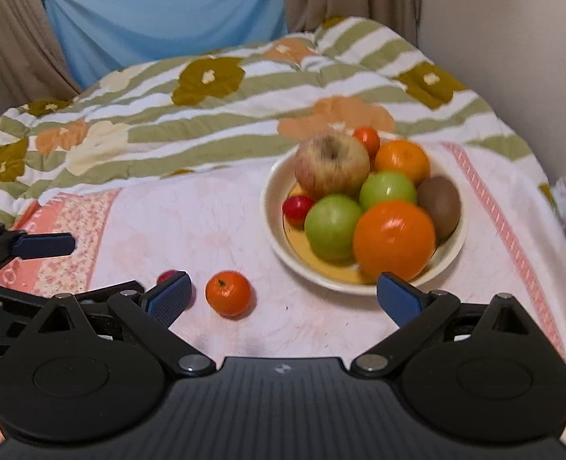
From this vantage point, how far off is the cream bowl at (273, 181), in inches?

11.9 inches.

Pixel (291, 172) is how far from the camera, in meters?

0.317 meters.

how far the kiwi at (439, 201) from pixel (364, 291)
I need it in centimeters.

10.8 centimeters.

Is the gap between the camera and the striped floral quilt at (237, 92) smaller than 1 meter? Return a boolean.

True

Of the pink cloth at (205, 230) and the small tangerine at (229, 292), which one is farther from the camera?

The pink cloth.

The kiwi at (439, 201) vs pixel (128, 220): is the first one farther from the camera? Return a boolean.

False

